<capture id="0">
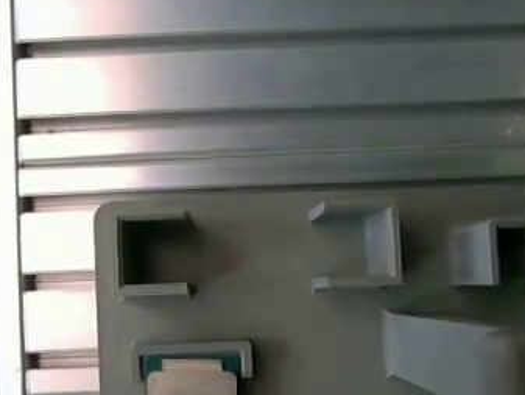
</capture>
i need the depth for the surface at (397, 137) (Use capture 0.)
32.9 cm.
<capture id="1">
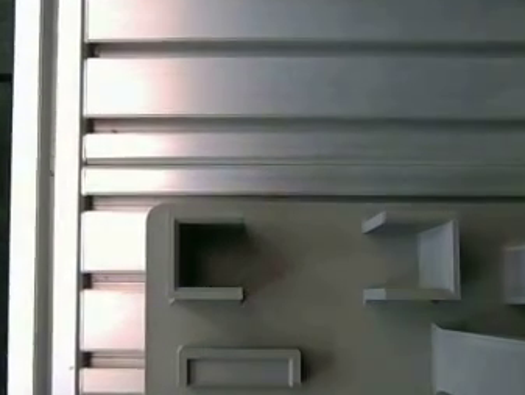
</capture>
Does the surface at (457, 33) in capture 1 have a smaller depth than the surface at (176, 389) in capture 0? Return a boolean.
False
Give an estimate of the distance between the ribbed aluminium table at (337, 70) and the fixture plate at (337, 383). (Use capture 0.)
15.8 cm.
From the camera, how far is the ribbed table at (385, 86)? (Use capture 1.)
33.0 cm.
